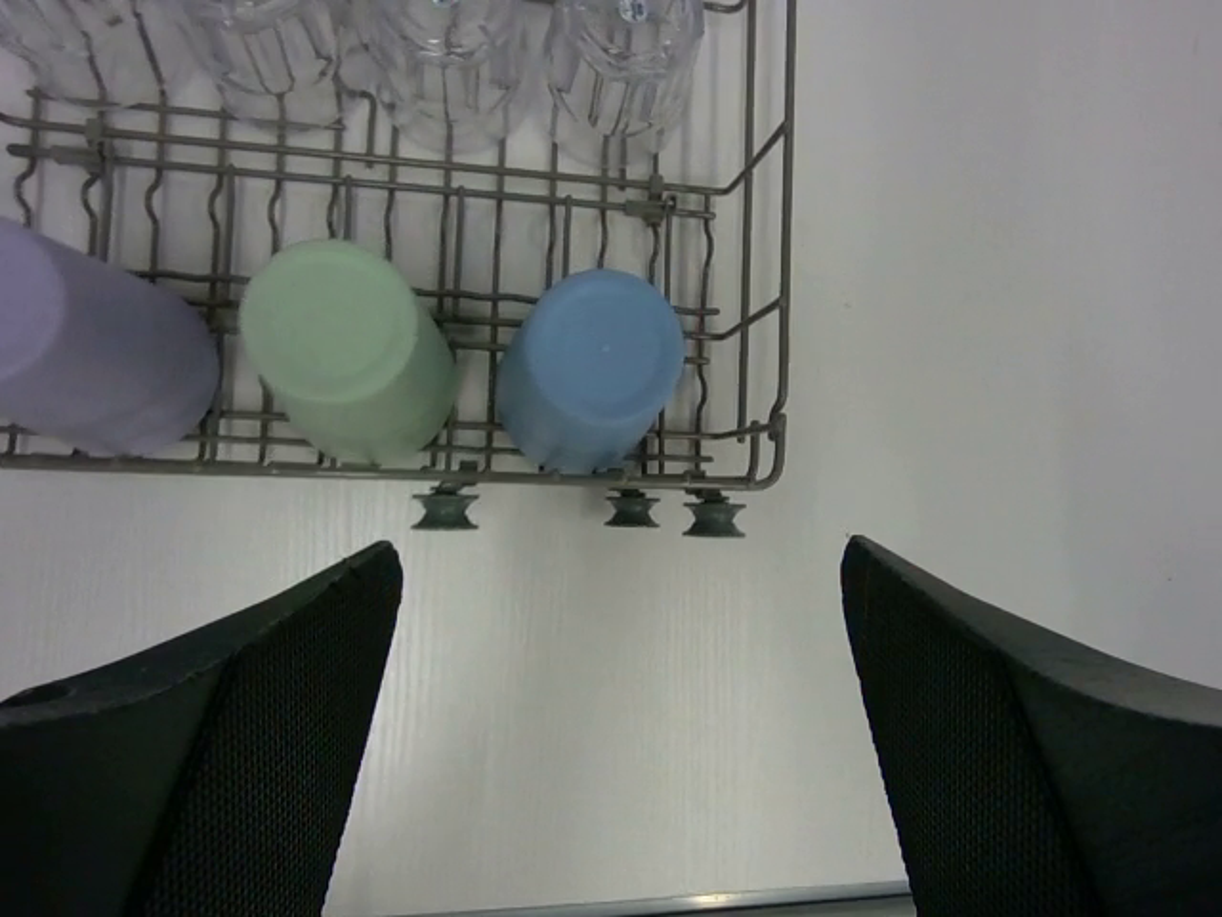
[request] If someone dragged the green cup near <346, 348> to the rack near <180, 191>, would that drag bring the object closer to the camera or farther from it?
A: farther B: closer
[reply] A
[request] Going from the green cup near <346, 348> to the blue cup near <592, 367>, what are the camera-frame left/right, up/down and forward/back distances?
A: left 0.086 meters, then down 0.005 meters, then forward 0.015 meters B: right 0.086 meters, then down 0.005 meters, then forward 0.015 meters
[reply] B
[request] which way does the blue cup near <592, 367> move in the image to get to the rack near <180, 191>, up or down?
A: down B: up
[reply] B
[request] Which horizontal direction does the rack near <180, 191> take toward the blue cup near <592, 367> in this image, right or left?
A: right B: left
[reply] A
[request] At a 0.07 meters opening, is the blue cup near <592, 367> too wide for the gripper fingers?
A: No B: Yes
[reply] A
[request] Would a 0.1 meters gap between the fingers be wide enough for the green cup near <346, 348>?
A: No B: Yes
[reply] B
